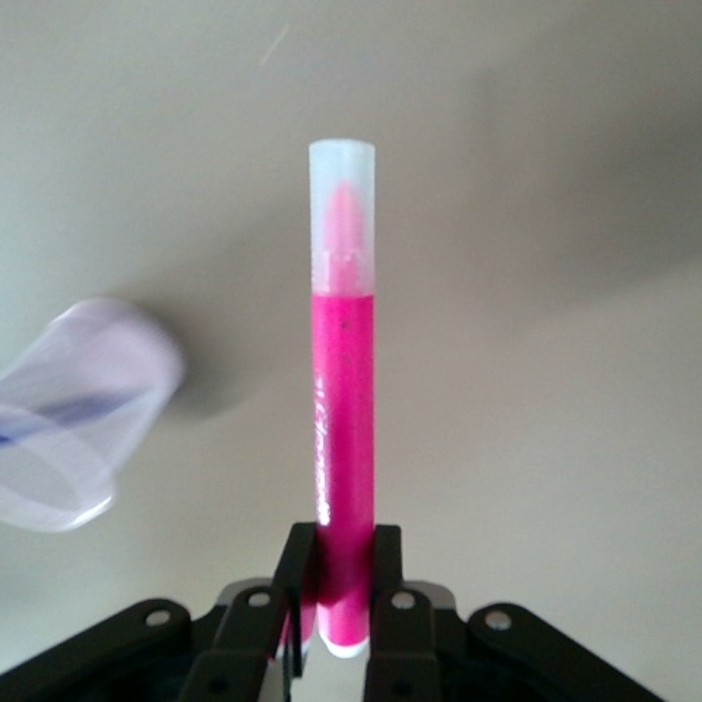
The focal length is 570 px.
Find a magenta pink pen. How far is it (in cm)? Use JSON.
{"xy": [340, 161], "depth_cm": 12.4}
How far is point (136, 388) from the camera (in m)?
0.308
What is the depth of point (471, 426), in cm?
34.7
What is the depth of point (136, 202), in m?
0.287
